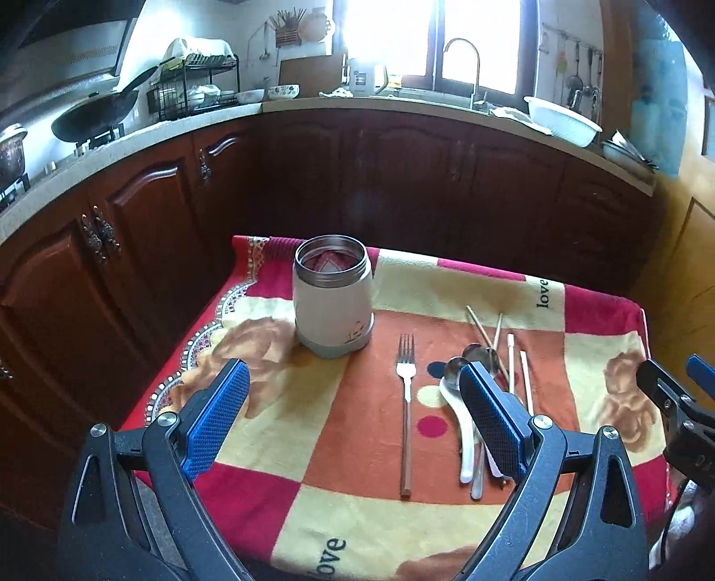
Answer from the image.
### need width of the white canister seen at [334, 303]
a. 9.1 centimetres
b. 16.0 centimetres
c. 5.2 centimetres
a. 9.1 centimetres

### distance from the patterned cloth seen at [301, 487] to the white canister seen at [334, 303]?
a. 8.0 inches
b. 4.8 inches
a. 8.0 inches

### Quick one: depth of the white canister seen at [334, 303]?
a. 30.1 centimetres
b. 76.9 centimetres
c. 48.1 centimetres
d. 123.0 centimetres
a. 30.1 centimetres

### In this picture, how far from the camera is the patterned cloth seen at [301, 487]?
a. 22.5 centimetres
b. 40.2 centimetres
a. 22.5 centimetres

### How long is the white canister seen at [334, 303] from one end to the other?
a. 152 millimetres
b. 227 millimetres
a. 152 millimetres

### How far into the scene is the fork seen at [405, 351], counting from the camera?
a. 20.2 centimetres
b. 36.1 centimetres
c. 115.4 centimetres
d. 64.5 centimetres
b. 36.1 centimetres

